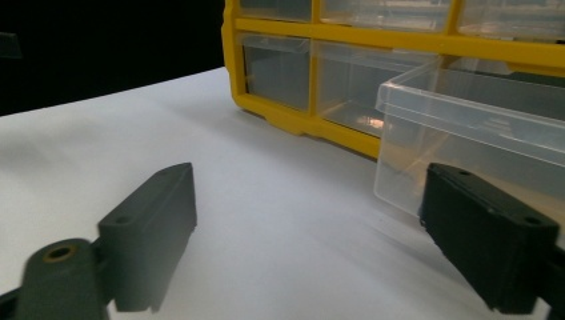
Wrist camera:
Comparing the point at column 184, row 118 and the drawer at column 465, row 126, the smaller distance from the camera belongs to the drawer at column 465, row 126.
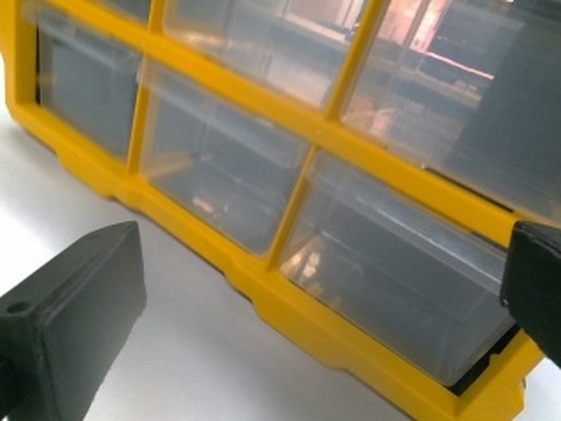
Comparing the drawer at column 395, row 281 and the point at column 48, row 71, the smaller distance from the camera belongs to the drawer at column 395, row 281.
